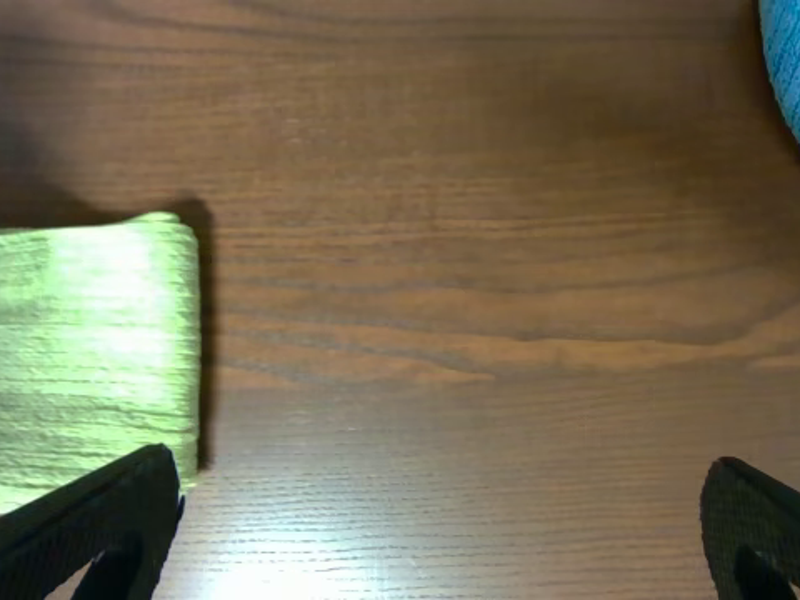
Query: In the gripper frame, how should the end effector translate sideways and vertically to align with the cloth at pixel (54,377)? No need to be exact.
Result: Left by 20 cm / down by 8 cm.
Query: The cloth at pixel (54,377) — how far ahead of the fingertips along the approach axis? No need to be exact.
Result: ~16 cm.
